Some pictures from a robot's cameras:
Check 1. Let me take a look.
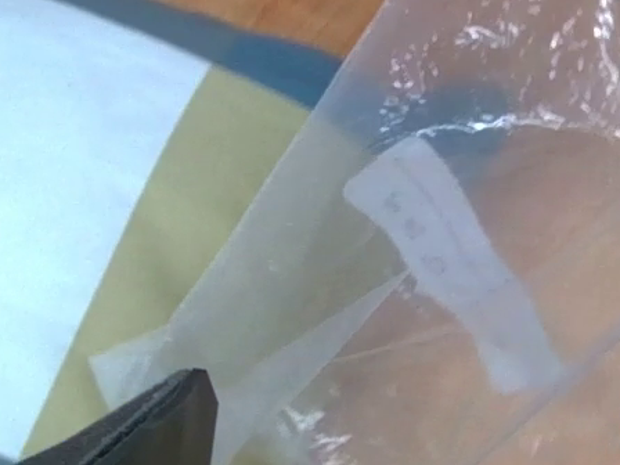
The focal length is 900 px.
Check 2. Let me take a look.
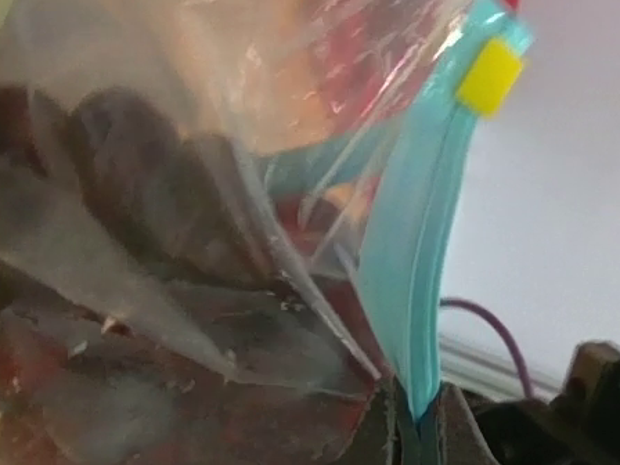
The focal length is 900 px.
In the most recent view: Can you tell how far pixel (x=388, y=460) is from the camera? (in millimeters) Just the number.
102
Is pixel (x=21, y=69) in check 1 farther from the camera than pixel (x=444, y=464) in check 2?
Yes
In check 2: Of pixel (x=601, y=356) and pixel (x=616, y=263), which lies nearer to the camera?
pixel (x=601, y=356)
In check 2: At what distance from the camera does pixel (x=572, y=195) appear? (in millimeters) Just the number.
765
